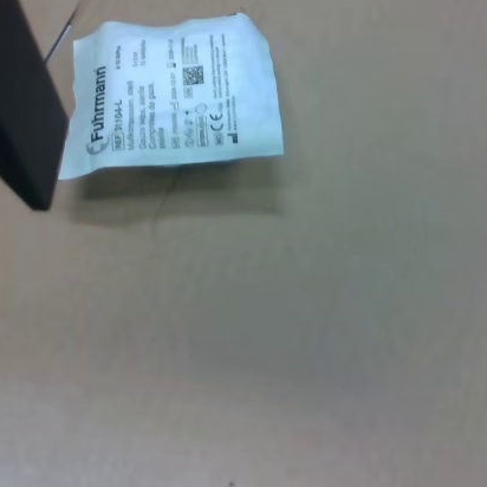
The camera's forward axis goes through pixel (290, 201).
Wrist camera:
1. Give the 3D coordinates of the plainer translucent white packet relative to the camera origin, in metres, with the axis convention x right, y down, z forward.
(-0.042, -0.042, 0.284)
